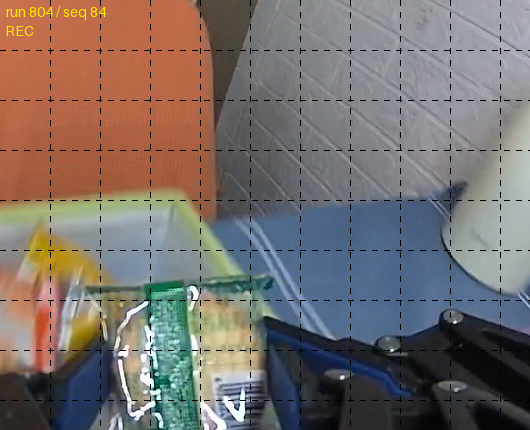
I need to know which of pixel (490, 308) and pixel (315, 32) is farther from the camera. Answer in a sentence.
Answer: Between pixel (315, 32) and pixel (490, 308), the one that lies farther from the camera is pixel (315, 32).
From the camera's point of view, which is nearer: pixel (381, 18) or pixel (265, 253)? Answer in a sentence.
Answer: When pixel (381, 18) and pixel (265, 253) are compared by distance to the camera, the closer is pixel (265, 253).
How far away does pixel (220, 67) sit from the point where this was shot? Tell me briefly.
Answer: Measured from the camera, pixel (220, 67) is 1107 millimetres away.
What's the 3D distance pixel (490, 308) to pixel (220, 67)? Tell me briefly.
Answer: The distance separating pixel (490, 308) and pixel (220, 67) is roughly 801 millimetres.
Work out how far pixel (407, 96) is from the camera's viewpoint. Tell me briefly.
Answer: The camera's distance to pixel (407, 96) comes out to 769 millimetres.
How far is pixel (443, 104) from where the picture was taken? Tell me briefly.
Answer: The distance from the camera to pixel (443, 104) is 717 millimetres.
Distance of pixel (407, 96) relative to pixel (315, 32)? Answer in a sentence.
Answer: The real-world distance between pixel (315, 32) and pixel (407, 96) is approximately 240 millimetres.
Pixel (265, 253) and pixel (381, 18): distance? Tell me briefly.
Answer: distance from pixel (265, 253) to pixel (381, 18) is roughly 512 millimetres
